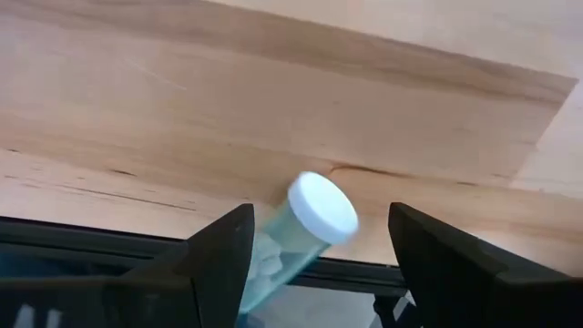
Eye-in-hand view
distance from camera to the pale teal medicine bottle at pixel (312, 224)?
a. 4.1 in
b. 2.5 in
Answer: a
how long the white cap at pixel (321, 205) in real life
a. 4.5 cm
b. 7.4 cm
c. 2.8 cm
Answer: c
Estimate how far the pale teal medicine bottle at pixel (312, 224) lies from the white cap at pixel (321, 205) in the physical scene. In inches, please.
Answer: 0.3 in
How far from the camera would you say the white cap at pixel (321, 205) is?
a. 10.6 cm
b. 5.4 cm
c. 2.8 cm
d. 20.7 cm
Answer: a
